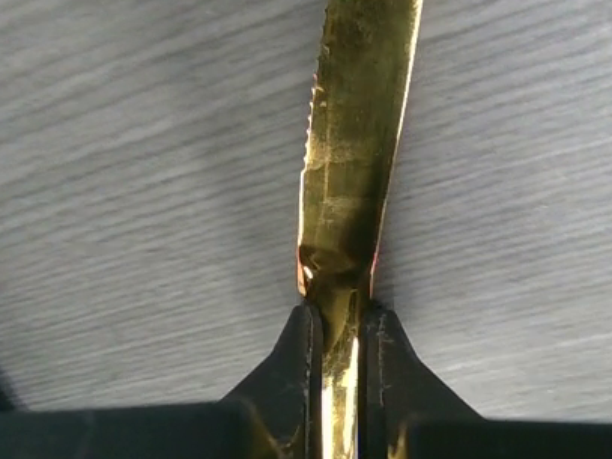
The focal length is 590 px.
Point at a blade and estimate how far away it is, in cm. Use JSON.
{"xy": [363, 77], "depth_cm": 11.3}
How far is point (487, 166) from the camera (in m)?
0.128
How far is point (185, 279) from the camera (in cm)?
14.9
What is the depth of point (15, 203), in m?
0.141
